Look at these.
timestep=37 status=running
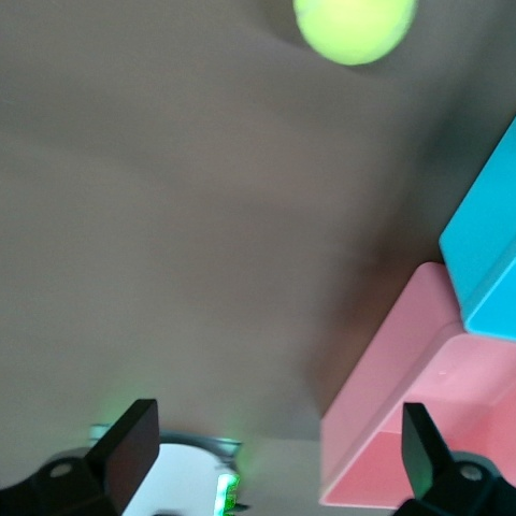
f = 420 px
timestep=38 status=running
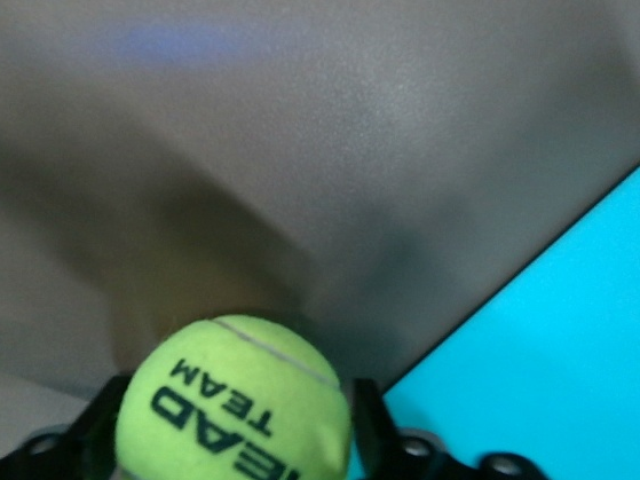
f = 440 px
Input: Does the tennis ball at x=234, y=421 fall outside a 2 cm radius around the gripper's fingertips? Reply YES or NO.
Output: YES
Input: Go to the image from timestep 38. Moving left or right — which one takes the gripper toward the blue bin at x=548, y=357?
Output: right
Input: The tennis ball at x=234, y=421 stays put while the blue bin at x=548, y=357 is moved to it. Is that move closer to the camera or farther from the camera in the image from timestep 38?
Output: closer
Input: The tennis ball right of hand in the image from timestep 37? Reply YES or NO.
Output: YES
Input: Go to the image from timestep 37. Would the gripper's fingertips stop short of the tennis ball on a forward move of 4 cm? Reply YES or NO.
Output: YES
